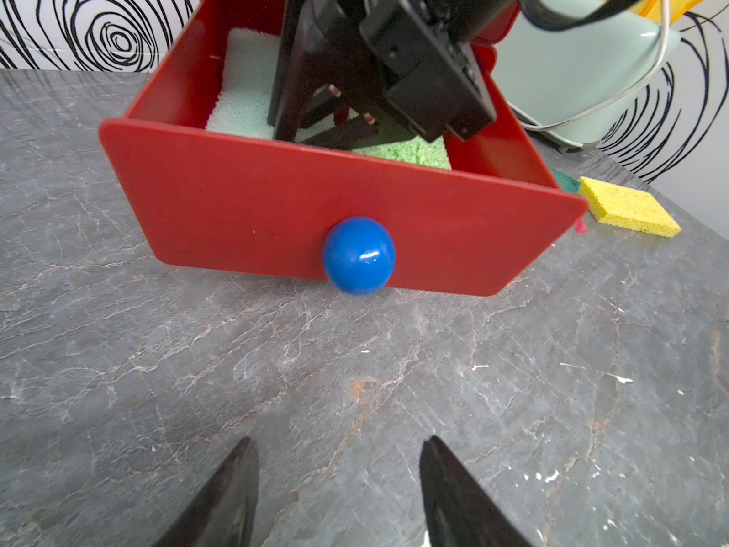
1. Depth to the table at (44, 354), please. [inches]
The depth is 7.0 in.
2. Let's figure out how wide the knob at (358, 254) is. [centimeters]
About 2.9 cm.
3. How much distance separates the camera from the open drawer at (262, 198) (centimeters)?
Depth: 11.9 cm.
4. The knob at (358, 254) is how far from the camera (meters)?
Roughly 0.116 m.
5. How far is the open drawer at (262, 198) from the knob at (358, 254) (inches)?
Best guess: 1.7 in.
